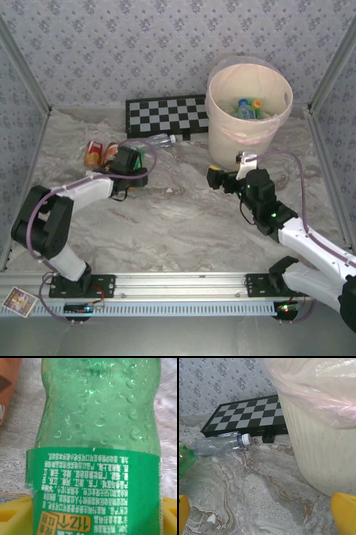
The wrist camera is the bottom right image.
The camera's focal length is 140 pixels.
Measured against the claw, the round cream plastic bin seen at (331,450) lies right.
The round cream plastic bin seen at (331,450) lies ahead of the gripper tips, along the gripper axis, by 8.4 centimetres.
